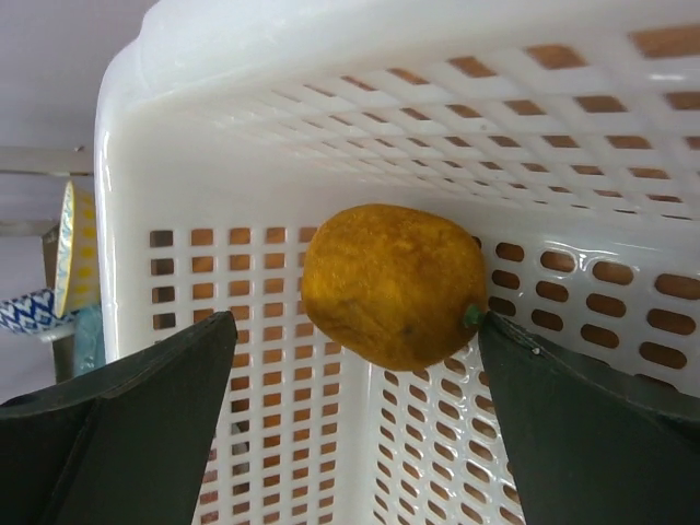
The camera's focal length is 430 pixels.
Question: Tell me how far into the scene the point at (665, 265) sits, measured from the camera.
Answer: about 10.9 cm

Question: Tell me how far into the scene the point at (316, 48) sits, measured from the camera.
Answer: about 7.9 cm

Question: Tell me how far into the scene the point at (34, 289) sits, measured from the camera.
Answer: about 56.5 cm

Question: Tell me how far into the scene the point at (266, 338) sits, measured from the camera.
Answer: about 18.6 cm

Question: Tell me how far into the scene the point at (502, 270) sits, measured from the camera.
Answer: about 14.5 cm

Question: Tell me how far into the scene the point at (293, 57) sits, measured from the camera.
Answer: about 8.4 cm

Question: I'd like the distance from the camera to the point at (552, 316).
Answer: about 13.3 cm

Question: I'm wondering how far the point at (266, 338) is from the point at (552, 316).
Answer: about 11.4 cm

